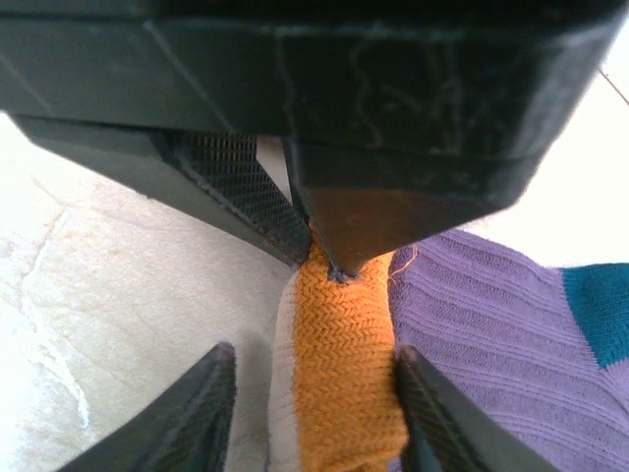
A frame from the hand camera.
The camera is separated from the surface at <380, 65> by 26 millimeters.
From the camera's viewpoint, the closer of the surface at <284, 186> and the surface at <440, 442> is the surface at <440, 442>.
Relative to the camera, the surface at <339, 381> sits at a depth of 79 millimeters.
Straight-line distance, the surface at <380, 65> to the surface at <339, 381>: 67 millimeters.
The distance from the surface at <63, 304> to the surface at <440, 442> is 94 millimeters.
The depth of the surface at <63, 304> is 99 millimeters.
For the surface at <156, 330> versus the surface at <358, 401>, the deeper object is the surface at <156, 330>.
